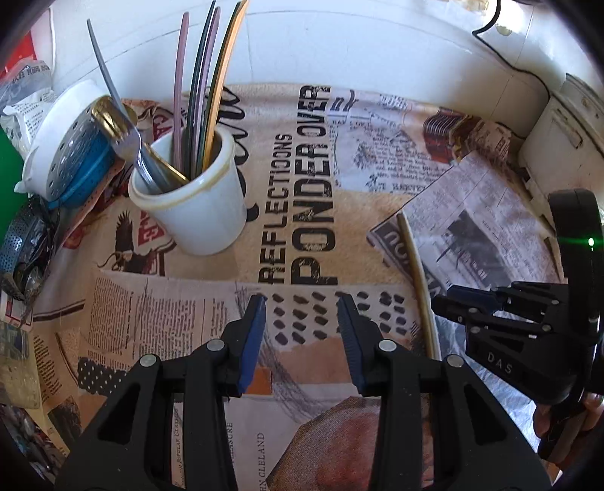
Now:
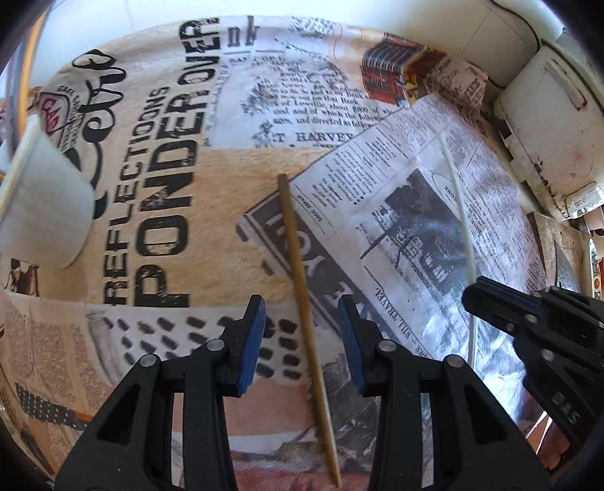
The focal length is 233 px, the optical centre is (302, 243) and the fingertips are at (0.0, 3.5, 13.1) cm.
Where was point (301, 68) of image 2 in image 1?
[384, 134]
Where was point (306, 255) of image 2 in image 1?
[406, 258]
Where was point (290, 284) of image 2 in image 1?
[399, 273]
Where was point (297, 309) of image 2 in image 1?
[404, 288]
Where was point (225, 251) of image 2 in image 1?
[360, 252]
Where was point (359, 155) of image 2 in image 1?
[430, 200]
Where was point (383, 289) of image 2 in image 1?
[450, 280]
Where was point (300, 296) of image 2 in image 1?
[405, 281]
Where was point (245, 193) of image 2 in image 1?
[368, 219]
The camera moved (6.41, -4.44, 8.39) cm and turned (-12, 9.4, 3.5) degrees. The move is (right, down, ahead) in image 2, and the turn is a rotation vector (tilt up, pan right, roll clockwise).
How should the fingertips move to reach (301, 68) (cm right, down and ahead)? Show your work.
Same point in image 1: (384, 134)
Lens distortion: too large to triangulate
Estimated depth ≈ 19.5 cm
Right of the camera ≈ -0.2 cm
Down from the camera ≈ -18.5 cm
From the fingertips = (right, down, depth) - fingertips = (-0.2, -18.5, 19.5) - (0.0, 3.5, 13.1) = (-0.2, -22.0, 6.4) cm
Is that point where the fingertips would close? no
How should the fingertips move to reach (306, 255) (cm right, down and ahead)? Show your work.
Same point in image 1: (406, 258)
Lens distortion: too large to triangulate
Estimated depth ≈ 14.0 cm
Right of the camera = (x - centre x) × depth / focal length = (306 - 302) × 14.0 / 233 = 0.2 cm
Down from the camera = (y - centre y) × depth / focal length = (255 - 243) × 14.0 / 233 = 0.7 cm
From the fingertips = (right, down, depth) - fingertips = (0.2, 0.7, 14.0) - (0.0, 3.5, 13.1) = (0.2, -2.8, 0.9) cm
Is that point where the fingertips would close? no
